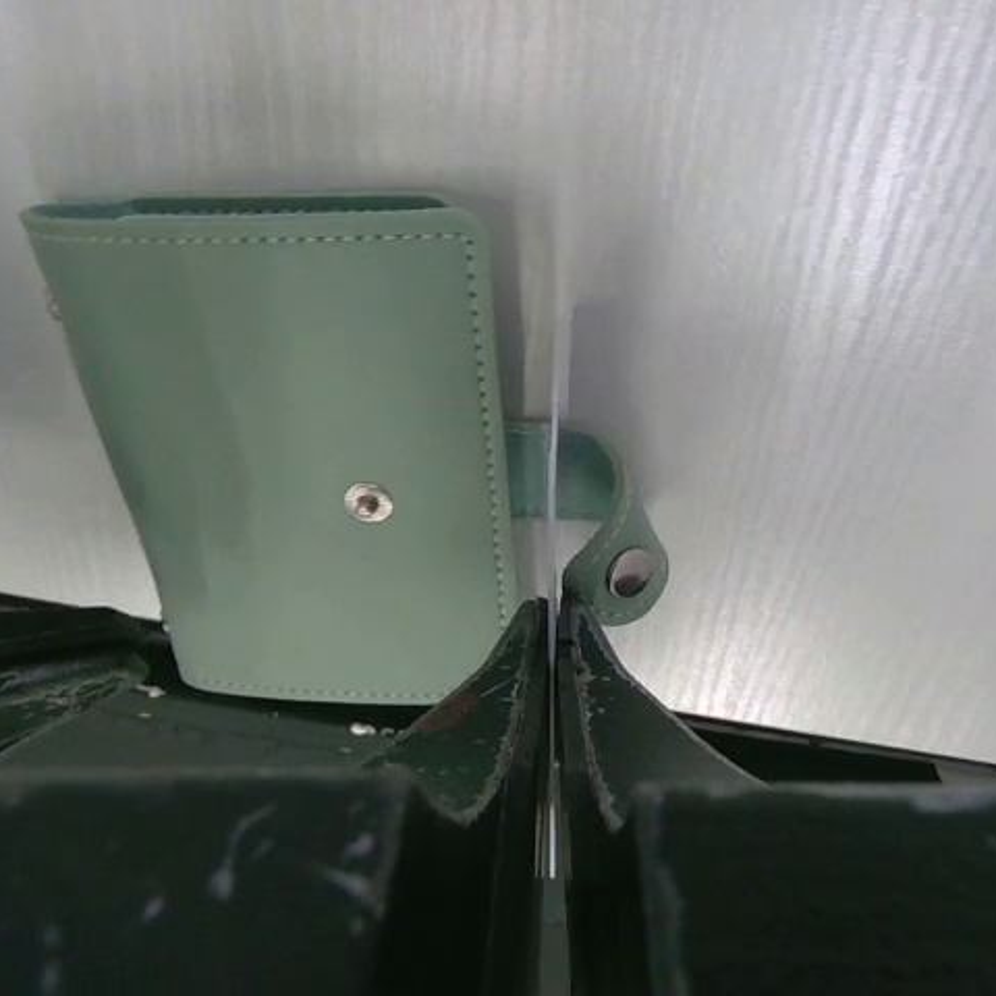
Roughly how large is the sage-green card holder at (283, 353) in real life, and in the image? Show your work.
Real span ≈ 10.6 cm
Opposite edges: (244, 198), (408, 699)
Span in the image = sqrt((408 - 244)^2 + (699 - 198)^2) = 527 px
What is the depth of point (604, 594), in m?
0.156
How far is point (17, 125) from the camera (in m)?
0.135
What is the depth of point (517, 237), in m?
0.137
